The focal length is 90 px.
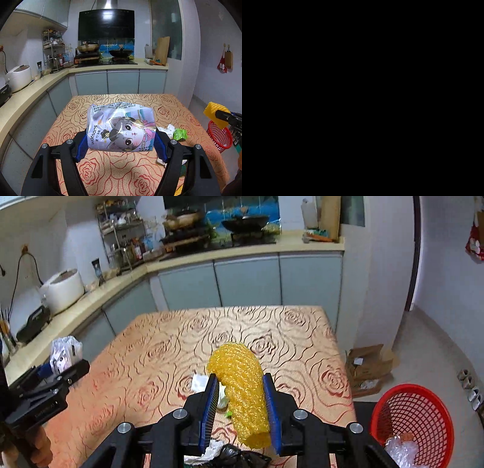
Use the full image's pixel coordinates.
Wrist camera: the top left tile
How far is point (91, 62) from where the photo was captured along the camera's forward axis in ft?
3.40

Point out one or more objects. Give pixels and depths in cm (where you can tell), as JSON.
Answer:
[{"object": "cartoon cat", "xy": [121, 128], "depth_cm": 8.9}, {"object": "table", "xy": [136, 173], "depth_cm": 17.4}, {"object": "small bright green snack wrapper", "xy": [180, 134], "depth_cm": 24.9}, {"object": "crumpled white paper tissue", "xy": [168, 131]}]

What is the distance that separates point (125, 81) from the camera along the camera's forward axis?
103.7 centimetres

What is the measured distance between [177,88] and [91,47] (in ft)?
3.62

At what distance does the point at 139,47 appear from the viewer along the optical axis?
4.437 feet

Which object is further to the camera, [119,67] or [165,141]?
[119,67]

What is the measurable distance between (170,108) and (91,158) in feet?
1.32

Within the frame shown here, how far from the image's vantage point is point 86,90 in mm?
1009

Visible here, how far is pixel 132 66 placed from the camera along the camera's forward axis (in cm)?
96.7

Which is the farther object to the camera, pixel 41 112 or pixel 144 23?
pixel 144 23

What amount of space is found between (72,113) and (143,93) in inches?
36.28

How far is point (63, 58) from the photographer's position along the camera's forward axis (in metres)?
1.04

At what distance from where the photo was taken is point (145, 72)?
1016mm

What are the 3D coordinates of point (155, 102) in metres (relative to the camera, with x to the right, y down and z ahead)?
(0.183, 0.014, 0.466)

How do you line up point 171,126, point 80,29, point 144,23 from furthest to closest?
point 144,23 → point 80,29 → point 171,126

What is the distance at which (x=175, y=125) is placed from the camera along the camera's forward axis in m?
0.32

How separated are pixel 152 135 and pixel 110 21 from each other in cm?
149.3

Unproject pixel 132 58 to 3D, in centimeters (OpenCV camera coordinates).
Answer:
(19.8, -68.5, 140.4)
